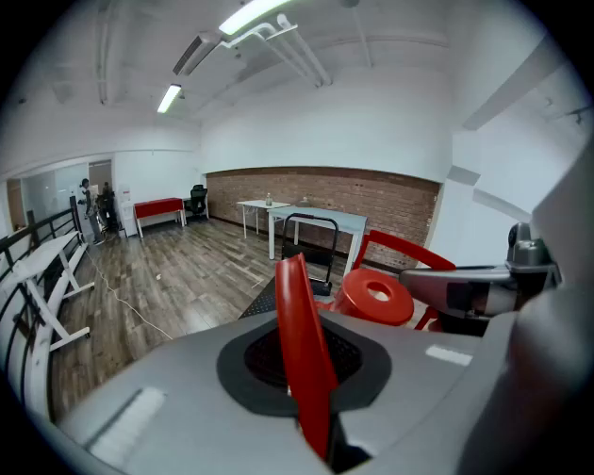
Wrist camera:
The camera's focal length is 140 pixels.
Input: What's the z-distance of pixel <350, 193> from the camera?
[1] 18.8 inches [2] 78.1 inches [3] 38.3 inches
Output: [2]
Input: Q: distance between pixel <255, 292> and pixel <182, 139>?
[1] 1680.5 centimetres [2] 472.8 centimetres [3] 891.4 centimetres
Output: [2]
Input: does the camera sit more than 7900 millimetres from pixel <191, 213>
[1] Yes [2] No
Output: [2]
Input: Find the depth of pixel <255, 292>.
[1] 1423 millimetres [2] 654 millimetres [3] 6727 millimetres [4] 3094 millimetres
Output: [1]
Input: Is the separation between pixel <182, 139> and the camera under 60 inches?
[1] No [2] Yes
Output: [1]
